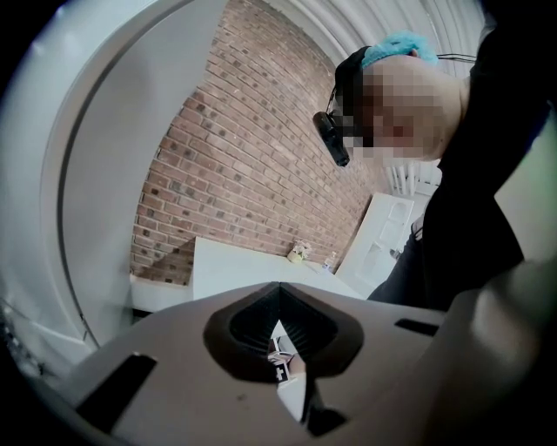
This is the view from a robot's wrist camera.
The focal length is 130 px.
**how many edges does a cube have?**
A cube has 12 edges.

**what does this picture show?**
It's a wide-angle wrist or gripper camera view of someone in dark clothes with a blurred-out face leaning over in a room.

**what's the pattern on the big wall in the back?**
reddish-brown bricks with pale mortar lines

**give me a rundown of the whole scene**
A fisheye view of a room, tilted sideways, with a person in dark clothing leaning in at the right, their face pixelated and something bright blue on their head. Behind them are a brick wall, a white door and some white surfaces. A grey piece with a dark angular opening fills the bottom of the frame.

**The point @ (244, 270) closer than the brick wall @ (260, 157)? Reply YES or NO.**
YES

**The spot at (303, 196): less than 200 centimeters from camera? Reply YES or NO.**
YES

